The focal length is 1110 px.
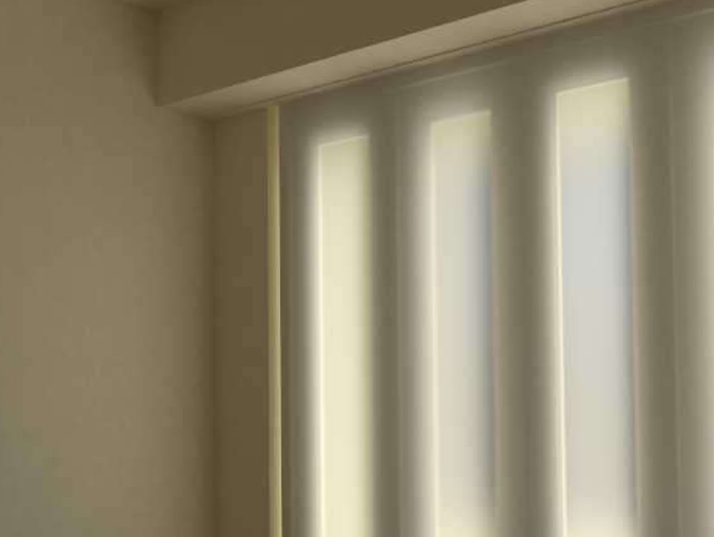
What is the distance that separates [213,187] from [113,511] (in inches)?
57.1

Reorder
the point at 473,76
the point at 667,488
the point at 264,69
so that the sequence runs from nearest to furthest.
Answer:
the point at 667,488 < the point at 473,76 < the point at 264,69

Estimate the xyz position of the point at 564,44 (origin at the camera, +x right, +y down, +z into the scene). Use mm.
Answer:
(680, -730, 3674)

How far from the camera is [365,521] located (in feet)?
13.4

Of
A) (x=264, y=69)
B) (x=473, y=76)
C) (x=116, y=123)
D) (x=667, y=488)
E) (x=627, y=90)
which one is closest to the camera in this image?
(x=667, y=488)

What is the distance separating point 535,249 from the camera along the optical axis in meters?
3.68

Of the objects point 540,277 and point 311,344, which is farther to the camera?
point 311,344

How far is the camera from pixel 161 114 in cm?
470

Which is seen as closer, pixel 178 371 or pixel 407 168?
pixel 407 168

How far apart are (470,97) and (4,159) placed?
172cm

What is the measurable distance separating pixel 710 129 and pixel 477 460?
1.33 meters

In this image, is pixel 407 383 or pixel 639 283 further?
pixel 407 383

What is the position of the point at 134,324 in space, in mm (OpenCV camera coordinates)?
(-899, 229, 4499)

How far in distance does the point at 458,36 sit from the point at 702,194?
101 cm

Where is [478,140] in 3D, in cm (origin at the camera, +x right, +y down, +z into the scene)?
(42, -44, 388)

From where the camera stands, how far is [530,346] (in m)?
3.66

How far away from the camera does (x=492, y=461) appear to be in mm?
3731

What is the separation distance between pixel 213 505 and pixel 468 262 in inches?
65.8

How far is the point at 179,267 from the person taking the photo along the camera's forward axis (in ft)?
15.4

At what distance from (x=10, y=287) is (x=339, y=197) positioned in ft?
4.17

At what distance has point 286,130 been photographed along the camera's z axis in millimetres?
4548

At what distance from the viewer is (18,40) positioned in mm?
4236

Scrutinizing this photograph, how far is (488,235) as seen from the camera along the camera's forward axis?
3820 mm
